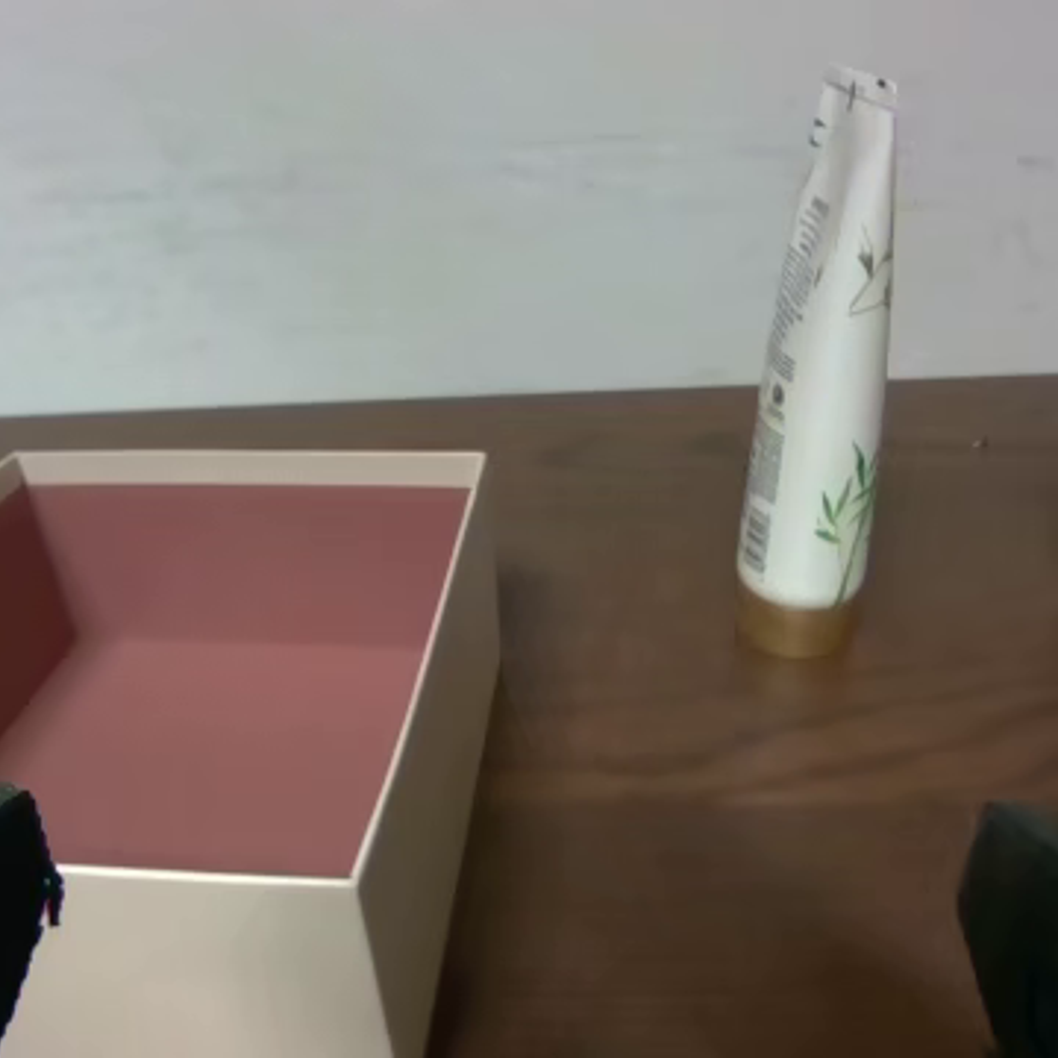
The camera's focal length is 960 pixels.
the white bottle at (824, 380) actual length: 20.3 centimetres.
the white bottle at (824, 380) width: 3.8 centimetres.
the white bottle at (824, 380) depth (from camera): 31.6 centimetres.
